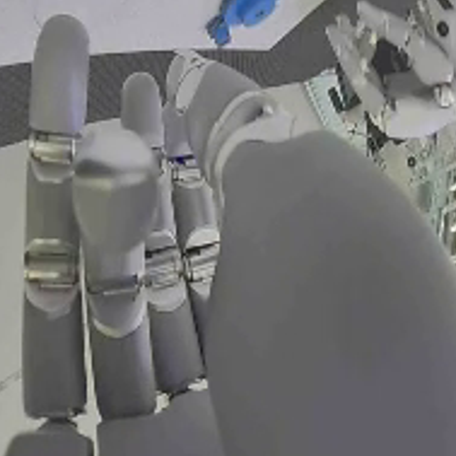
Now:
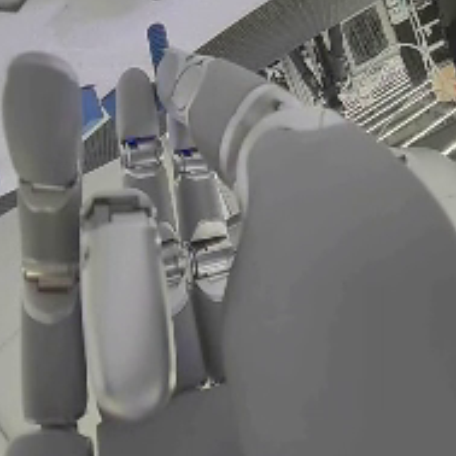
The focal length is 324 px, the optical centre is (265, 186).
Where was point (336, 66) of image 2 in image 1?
out of view
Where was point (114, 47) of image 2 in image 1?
out of view
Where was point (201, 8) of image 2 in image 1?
out of view
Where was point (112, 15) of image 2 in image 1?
out of view
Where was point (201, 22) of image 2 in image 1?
out of view
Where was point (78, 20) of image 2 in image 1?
out of view
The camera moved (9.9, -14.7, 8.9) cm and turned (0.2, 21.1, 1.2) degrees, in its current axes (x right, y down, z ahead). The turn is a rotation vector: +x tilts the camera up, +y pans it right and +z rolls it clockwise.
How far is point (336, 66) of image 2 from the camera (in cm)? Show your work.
Match in image 1: out of view, so can't triangulate
Estimated depth: about 69.1 cm
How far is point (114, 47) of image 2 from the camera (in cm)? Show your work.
Match in image 1: out of view, so can't triangulate
Estimated depth: about 14.9 cm
